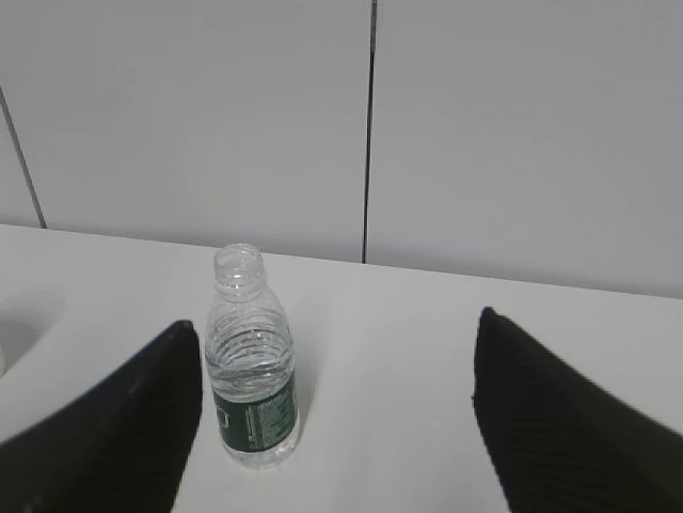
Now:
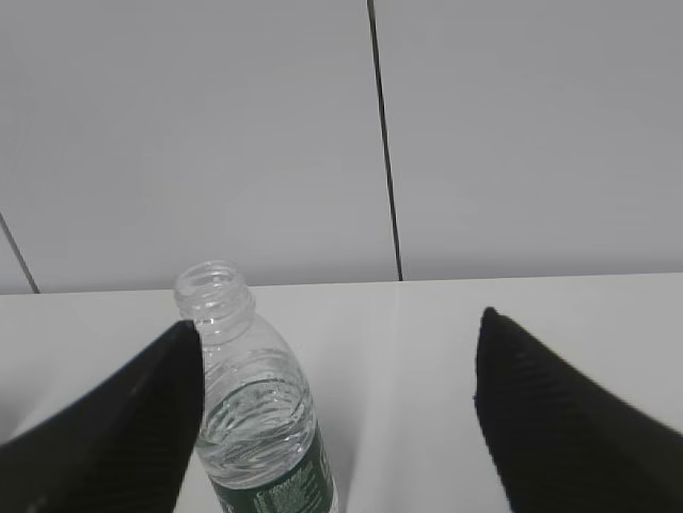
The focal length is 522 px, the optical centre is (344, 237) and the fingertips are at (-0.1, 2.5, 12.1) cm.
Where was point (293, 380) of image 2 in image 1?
[282, 334]
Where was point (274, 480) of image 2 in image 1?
[262, 399]
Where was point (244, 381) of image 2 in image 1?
[249, 327]
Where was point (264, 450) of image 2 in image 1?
[256, 378]
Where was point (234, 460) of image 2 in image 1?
[233, 381]
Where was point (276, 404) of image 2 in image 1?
[269, 348]
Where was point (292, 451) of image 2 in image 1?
[276, 382]
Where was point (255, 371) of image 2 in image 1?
[257, 322]
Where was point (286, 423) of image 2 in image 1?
[274, 362]
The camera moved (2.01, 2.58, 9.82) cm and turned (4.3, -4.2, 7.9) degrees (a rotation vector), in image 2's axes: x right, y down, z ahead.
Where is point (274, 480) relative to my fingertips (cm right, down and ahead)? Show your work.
Match in image 1: (262, 399)
Lens distortion: small
Without the rotation = (262, 399) rotated by (-4.3, 4.2, -7.9) degrees = (325, 449)
Disparity in x = 325 - 274 = 51 px
Pixels from centre = 325 - 344 = -19 px
Depth = (focal length × move right - pixels from centre × move ahead) / disparity = (522 × 2.01 - (-19) × 9.82) / 51 = (1049.22 - (-186.58)) / 51 = 1235.8 / 51 = 24.2 cm
Right of the camera = (x - centre x) × depth / focal length = (274 - 344) × 24.2 / 522 = -3.2 cm
Down from the camera = (y - centre y) × depth / focal length = (480 - 237) × 24.2 / 522 = 11.3 cm
Offset = (right, down, depth) - fingertips = (-3.2, 11.3, 24.2) - (-0.1, 2.5, 12.1) = (-3.1, 8.8, 12.1) cm
Between the fingers? no
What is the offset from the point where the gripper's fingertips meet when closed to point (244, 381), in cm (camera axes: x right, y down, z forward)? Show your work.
Match in image 1: (249, 327)
Lens distortion: small
Without the rotation = (249, 327) rotated by (-4.3, 4.2, -7.9) degrees = (303, 376)
Disparity in x = 303 - 244 = 59 px
Pixels from centre = 303 - 344 = -41 px
Depth = (focal length × move right - pixels from centre × move ahead) / disparity = (522 × 2.01 - (-41) × 9.82) / 59 = (1049.22 - (-402.62)) / 59 = 1451.84 / 59 = 24.6 cm
Right of the camera = (x - centre x) × depth / focal length = (244 - 344) × 24.6 / 522 = -4.7 cm
Down from the camera = (y - centre y) × depth / focal length = (381 - 237) × 24.6 / 522 = 6.8 cm
Offset = (right, down, depth) - fingertips = (-4.7, 6.8, 24.6) - (-0.1, 2.5, 12.1) = (-4.6, 4.3, 12.5) cm
Between the fingers? no
